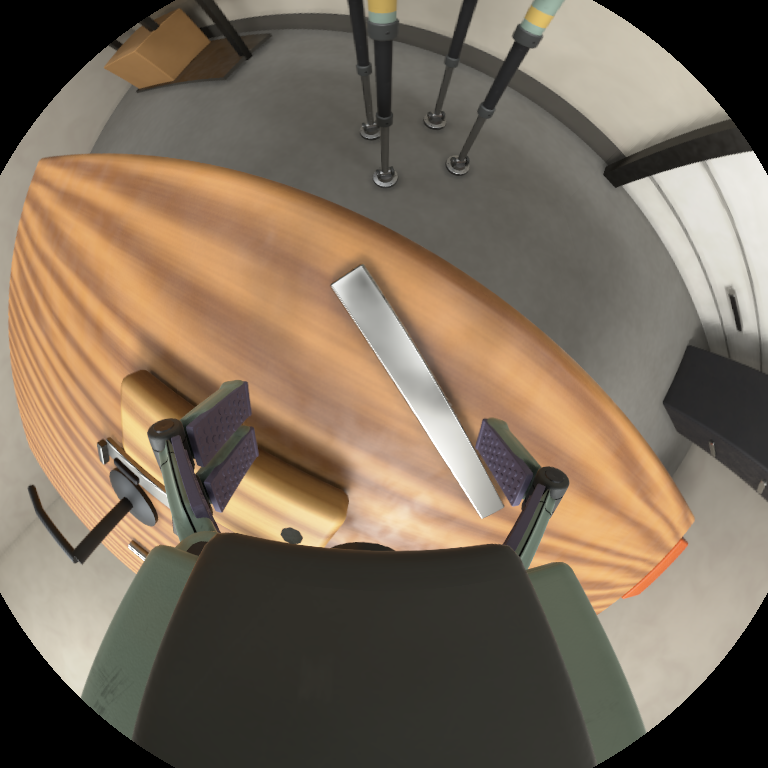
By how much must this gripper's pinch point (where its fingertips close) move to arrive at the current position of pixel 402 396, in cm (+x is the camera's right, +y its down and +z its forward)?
(2.1, -1.5, 3.4)

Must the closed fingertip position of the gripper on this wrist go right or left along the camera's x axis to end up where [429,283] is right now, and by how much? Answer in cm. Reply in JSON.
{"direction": "right", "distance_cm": 3.6}

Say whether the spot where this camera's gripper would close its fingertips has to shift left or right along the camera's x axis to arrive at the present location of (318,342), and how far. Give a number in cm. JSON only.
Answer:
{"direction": "left", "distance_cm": 3.2}

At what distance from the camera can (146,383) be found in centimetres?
15.2

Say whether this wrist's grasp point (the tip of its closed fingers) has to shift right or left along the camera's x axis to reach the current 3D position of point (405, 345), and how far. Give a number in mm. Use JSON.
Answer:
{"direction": "right", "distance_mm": 22}

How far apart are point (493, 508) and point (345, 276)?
0.691ft

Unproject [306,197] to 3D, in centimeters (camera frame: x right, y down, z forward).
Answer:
(-5.0, -12.0, 13.5)

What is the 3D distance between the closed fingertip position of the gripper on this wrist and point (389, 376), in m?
0.043

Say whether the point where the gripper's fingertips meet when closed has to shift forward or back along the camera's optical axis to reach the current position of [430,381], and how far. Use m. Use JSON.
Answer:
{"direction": "forward", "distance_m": 0.030}

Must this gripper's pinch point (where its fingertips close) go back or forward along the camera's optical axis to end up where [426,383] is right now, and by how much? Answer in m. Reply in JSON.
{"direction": "forward", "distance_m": 0.030}

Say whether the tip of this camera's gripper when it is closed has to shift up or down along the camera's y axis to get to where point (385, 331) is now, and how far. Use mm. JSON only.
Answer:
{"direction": "up", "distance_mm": 53}

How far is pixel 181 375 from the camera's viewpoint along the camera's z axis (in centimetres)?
17.1

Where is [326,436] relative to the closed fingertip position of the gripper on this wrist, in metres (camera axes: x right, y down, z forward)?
(-0.032, 0.015, 0.052)

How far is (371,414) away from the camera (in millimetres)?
177

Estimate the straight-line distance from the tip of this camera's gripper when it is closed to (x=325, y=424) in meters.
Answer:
0.059

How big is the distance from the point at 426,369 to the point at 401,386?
0.019m

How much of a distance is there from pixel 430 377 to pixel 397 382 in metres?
0.020

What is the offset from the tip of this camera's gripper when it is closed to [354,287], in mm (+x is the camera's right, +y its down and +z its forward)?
(-8, -78, 13)

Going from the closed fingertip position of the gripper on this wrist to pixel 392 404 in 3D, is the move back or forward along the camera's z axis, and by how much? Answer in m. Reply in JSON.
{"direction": "forward", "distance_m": 0.044}

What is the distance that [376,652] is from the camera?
1.1 cm
